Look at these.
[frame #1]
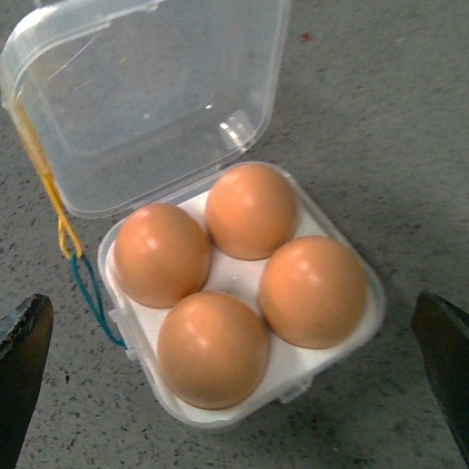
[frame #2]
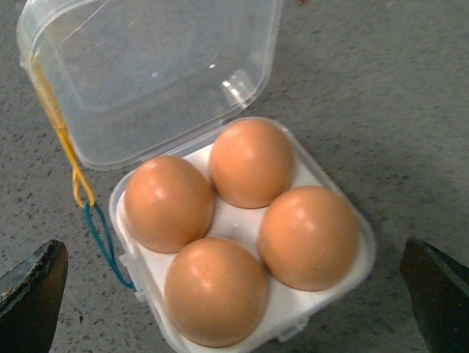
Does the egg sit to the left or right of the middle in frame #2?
right
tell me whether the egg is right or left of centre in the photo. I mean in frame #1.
right
